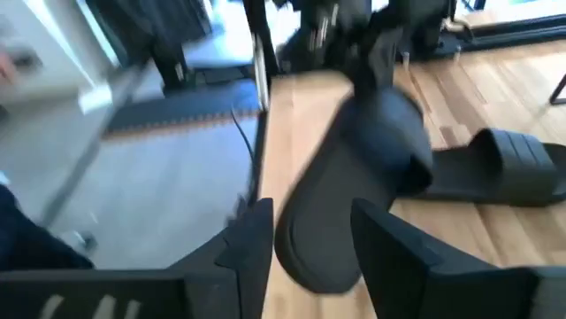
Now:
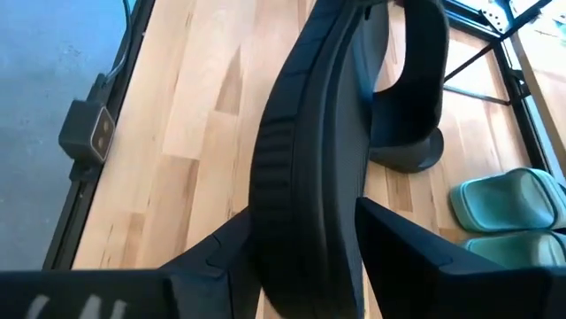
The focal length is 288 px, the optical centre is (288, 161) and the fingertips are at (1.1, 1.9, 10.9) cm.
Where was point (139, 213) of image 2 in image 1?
[280, 296]
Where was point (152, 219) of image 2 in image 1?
[291, 302]
